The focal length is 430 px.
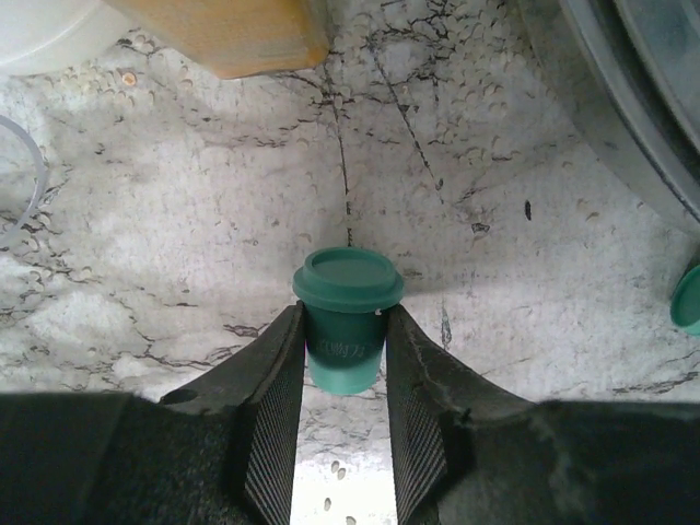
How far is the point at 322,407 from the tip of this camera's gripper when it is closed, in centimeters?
4.5

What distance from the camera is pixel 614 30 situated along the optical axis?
0.225 feet

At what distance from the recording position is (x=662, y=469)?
1.20 inches

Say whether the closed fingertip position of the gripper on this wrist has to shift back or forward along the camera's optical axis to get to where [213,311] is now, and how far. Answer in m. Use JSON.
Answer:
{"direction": "forward", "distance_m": 0.019}

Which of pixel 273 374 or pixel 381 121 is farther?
pixel 381 121

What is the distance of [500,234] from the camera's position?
15.4 cm

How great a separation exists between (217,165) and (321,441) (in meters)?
0.115

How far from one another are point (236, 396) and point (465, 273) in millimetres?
106

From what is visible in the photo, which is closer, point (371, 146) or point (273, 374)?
point (273, 374)

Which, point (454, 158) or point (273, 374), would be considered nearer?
point (273, 374)

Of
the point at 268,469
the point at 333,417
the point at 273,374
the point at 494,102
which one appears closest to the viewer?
the point at 268,469

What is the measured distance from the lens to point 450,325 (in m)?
0.161

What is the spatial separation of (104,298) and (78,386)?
42 mm

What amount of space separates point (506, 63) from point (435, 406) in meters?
0.124

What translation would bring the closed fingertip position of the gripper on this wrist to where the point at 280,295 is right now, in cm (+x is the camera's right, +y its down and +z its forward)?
(-2.2, -0.6, 1.5)

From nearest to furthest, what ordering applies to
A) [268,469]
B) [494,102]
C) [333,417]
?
[268,469], [494,102], [333,417]

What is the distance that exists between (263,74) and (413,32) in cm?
5.4

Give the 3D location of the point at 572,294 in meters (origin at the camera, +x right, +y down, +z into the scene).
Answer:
(0.080, 0.011, 0.156)

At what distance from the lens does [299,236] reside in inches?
6.28

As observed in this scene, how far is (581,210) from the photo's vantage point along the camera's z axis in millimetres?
150

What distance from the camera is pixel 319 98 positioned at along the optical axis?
150 mm

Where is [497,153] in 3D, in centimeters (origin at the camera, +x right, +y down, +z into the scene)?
(5.0, -3.9, 14.9)

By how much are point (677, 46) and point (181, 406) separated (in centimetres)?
17.1

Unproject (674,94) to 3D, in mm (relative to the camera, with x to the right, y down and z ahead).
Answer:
(54, -28, 71)

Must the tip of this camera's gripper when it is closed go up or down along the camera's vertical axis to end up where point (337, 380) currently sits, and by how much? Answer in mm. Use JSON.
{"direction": "down", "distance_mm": 19}

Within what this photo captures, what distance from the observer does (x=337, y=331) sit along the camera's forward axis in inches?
5.21

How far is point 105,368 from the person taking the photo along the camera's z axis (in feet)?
0.576
